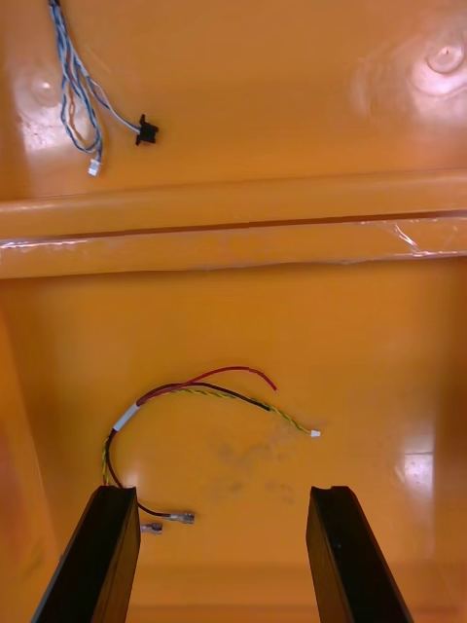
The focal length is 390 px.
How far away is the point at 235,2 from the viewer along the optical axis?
0.188m

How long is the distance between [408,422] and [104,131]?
0.825 ft

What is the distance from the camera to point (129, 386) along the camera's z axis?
24.6cm

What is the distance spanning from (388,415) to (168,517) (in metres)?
0.166

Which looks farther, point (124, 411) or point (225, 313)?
point (124, 411)

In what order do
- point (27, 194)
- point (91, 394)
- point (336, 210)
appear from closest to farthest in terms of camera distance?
point (336, 210) → point (27, 194) → point (91, 394)

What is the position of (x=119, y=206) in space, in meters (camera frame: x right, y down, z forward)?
(-0.043, -0.043, 0.156)

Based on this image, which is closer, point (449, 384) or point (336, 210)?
point (336, 210)

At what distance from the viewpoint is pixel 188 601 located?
0.293 m

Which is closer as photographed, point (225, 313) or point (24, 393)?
point (225, 313)

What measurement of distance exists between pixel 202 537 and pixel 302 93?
0.961ft

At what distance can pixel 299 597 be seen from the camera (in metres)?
0.287

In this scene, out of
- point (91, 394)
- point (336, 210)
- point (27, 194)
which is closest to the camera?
point (336, 210)

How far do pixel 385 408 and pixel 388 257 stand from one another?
0.125 meters

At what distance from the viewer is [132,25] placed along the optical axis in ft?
0.632

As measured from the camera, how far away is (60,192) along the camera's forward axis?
217mm

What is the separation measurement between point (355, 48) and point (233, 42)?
6.2 centimetres

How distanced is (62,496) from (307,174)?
27.1 centimetres

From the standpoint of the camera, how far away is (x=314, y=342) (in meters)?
0.233

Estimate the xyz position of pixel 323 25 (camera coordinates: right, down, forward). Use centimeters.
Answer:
(4.9, -14.2, 18.9)

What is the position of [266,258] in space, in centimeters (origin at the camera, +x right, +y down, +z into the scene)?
(1.7, -2.2, 15.8)

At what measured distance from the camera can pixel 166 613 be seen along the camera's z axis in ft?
0.958

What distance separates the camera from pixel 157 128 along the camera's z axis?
0.667ft
